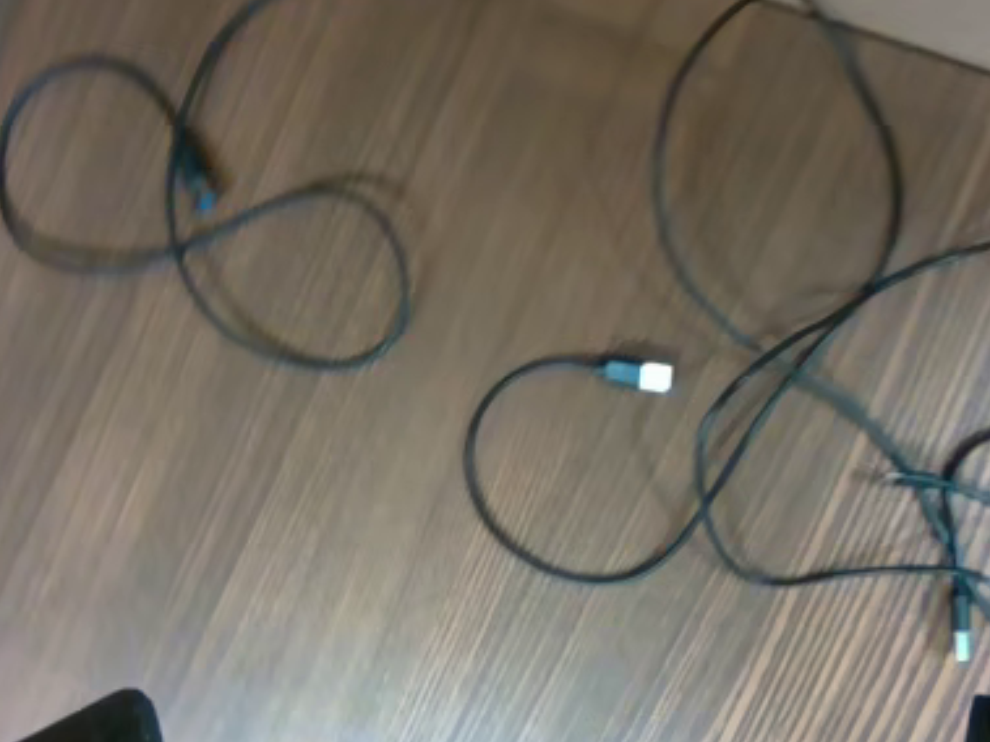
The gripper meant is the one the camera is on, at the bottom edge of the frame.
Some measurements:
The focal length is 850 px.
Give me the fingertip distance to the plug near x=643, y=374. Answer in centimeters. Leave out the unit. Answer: 31.0
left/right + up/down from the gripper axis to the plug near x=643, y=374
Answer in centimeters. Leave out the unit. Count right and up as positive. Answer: (3.1, -7.2)
